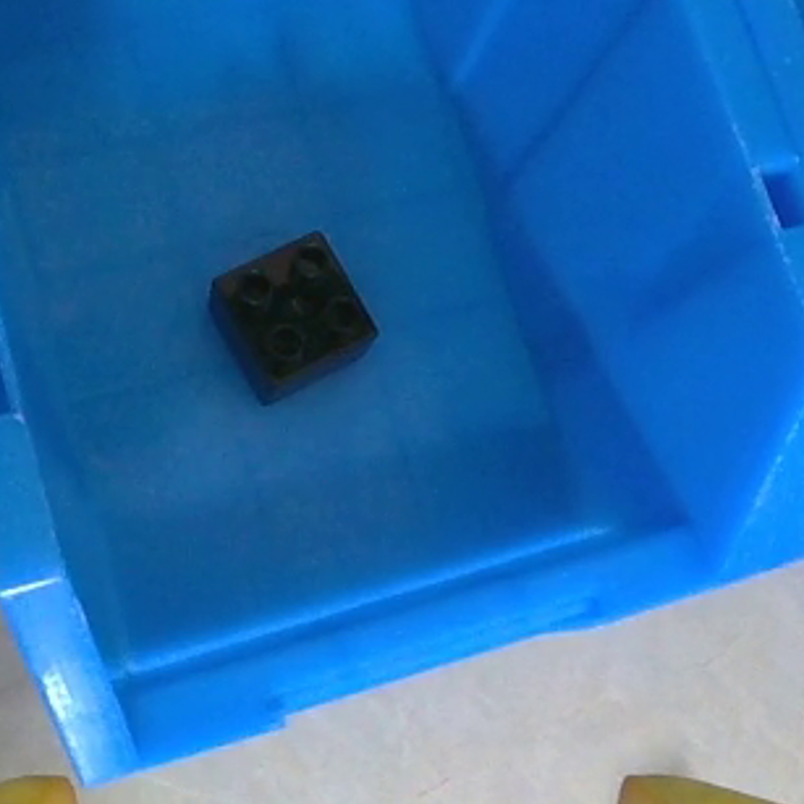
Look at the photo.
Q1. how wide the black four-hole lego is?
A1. 0.034 meters

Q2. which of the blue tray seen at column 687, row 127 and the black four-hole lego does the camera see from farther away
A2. The black four-hole lego

